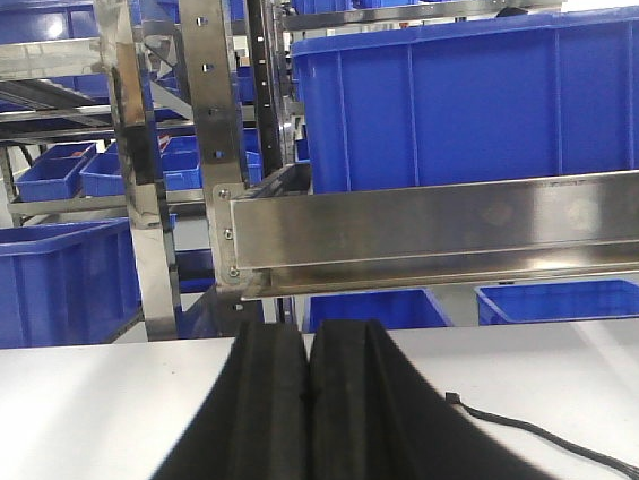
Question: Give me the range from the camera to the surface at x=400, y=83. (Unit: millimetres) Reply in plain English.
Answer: The surface at x=400, y=83 appears at a camera distance of 524 millimetres.

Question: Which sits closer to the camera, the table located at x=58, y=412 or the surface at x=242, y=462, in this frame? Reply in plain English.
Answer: Between the surface at x=242, y=462 and the table located at x=58, y=412, the nearer to the camera turns out to be the surface at x=242, y=462.

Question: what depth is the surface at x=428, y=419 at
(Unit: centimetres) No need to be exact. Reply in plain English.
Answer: The surface at x=428, y=419 sits 8 centimetres from the camera.

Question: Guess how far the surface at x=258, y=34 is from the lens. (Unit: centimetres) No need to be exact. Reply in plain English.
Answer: The surface at x=258, y=34 is at a depth of 96 centimetres.

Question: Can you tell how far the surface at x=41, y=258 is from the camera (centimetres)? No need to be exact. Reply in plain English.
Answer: Relative to the camera, the surface at x=41, y=258 sits at a depth of 68 centimetres.

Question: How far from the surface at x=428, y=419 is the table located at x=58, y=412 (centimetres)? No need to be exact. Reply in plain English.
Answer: Between the table located at x=58, y=412 and the surface at x=428, y=419, the distance is 54 centimetres.

